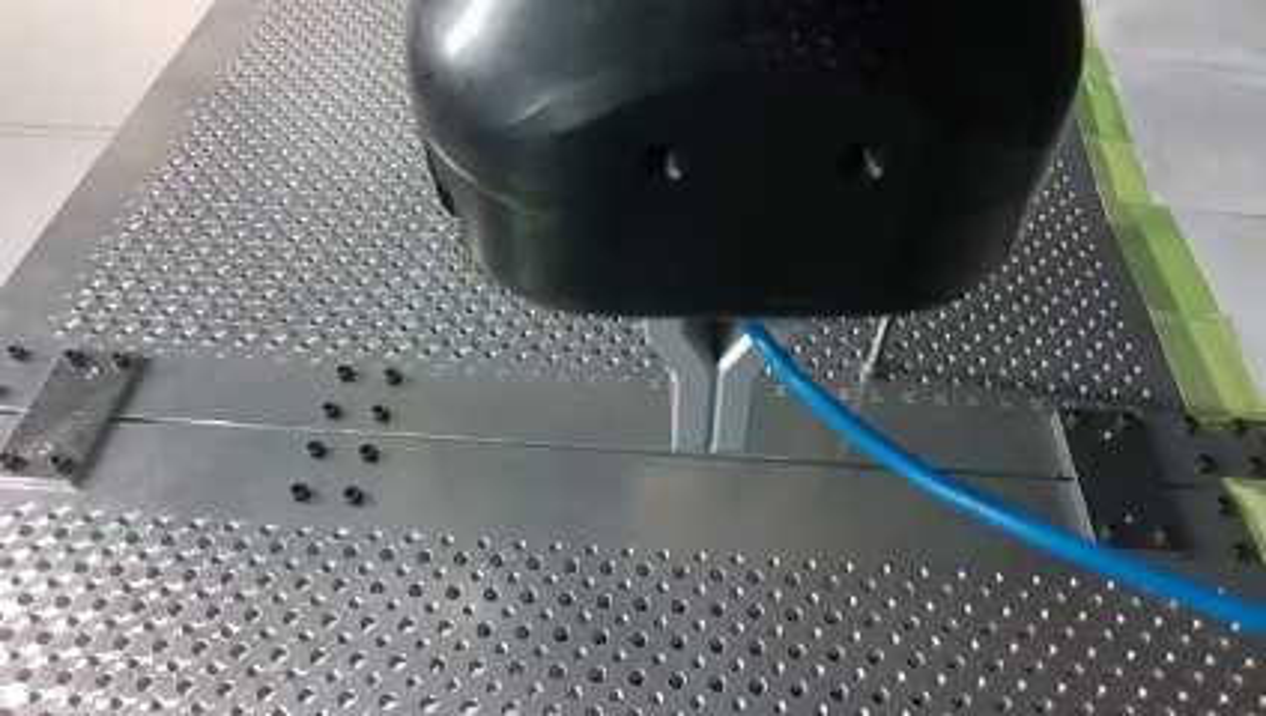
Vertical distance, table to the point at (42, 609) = 0.0 inches
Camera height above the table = 17.3 inches
